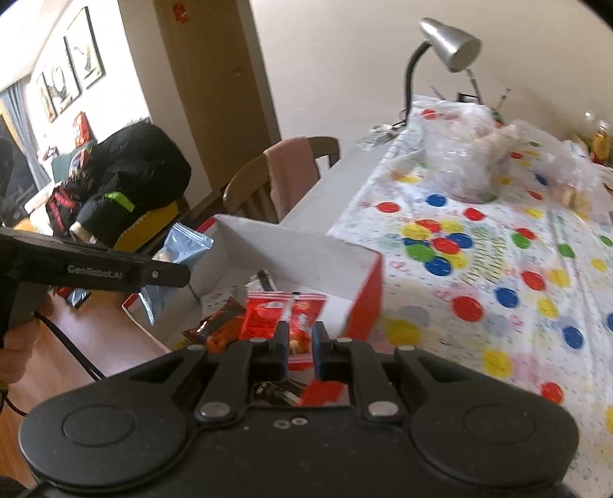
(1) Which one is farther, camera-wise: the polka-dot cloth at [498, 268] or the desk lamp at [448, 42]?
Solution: the desk lamp
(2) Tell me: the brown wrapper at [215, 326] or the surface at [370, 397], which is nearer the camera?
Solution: the surface at [370, 397]
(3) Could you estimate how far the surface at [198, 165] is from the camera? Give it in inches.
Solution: 76.3 in
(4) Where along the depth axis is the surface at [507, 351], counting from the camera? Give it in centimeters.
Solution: 27.2 cm
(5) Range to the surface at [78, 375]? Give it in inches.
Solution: 45.0 in
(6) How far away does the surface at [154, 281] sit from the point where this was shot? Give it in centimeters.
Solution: 19.4 cm
